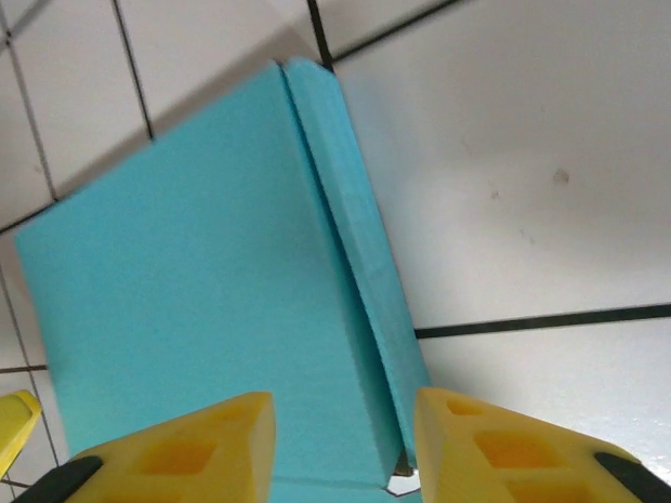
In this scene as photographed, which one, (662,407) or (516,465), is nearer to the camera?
(516,465)

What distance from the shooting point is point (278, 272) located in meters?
0.14

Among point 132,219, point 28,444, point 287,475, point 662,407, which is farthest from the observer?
point 28,444

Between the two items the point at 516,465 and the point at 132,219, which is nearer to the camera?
the point at 516,465

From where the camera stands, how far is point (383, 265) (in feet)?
0.47

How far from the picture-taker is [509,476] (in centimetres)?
5.8

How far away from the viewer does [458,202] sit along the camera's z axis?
0.14 m

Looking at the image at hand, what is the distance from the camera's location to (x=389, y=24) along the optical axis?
0.450 feet

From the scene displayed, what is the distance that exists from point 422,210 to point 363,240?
0.02 meters

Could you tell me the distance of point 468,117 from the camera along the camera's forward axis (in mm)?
130

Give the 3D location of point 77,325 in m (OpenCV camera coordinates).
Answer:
(-0.128, 0.036, 0.209)

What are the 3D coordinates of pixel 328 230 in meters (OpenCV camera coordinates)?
(-0.002, -0.006, 0.129)

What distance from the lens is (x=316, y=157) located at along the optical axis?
0.13 m

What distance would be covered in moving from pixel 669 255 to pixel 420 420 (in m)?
0.08

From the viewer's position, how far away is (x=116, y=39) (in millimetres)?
204

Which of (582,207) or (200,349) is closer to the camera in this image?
(582,207)

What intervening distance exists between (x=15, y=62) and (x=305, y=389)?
0.27m

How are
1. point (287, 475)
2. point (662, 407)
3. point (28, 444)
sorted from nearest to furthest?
point (662, 407)
point (287, 475)
point (28, 444)

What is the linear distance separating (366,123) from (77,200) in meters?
0.14

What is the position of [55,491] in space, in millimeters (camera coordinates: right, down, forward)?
(-37, 32, 56)

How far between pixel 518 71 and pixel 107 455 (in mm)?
133

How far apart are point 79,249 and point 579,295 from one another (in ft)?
0.68

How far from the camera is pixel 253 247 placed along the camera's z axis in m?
0.14
